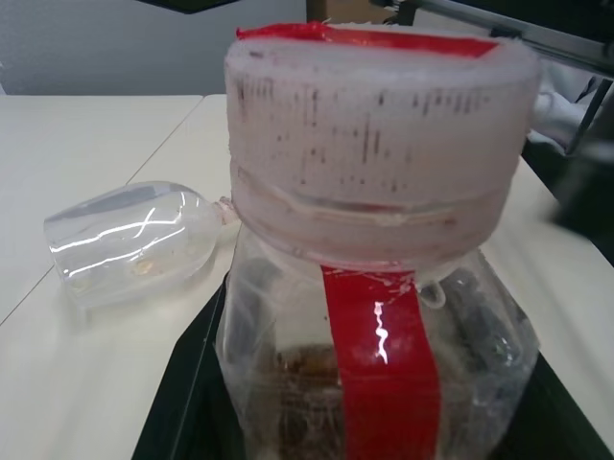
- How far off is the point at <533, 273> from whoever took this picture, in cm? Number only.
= 25.5
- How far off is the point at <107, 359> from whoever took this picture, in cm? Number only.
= 21.1
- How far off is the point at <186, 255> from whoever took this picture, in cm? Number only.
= 23.3
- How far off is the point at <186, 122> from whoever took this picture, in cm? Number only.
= 48.4
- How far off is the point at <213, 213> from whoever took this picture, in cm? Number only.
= 24.1
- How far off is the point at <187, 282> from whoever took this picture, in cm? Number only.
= 25.5
